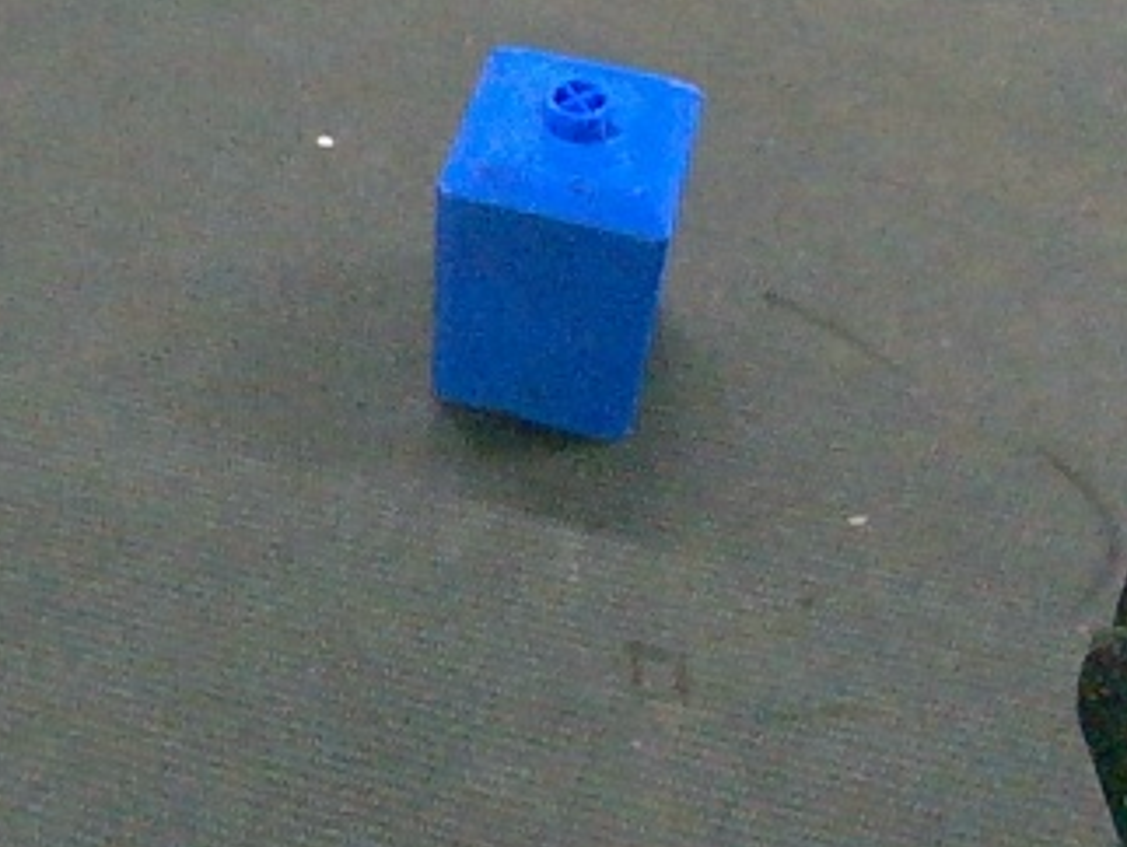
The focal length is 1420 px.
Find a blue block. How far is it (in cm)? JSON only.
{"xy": [568, 166], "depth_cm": 27.7}
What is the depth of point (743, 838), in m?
0.255
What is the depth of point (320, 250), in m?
0.355
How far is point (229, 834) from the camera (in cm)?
25.6
